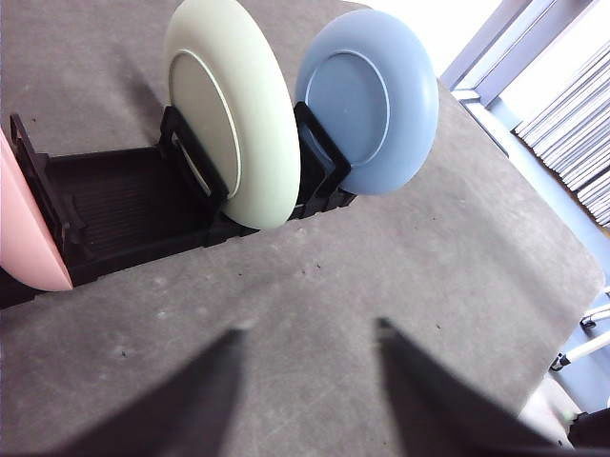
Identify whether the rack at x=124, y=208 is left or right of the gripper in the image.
left

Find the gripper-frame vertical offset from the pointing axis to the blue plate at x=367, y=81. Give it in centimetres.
up by 5.7 centimetres

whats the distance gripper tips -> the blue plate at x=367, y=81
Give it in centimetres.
36.9 centimetres

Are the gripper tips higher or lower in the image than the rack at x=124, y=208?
lower

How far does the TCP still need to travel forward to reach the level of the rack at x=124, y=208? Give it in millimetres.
272 millimetres

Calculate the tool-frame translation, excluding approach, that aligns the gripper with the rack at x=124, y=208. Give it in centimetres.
left by 17.2 centimetres and down by 5.1 centimetres

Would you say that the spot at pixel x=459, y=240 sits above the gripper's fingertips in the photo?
yes

